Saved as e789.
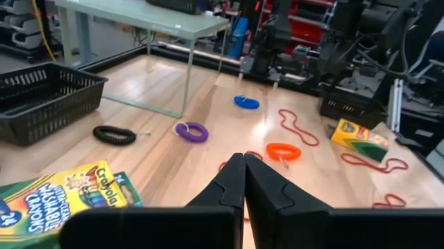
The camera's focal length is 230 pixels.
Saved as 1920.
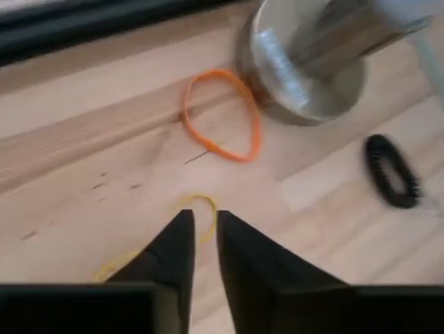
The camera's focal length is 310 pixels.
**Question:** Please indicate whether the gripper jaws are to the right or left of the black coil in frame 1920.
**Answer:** left

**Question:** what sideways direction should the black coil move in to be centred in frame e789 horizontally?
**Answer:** right

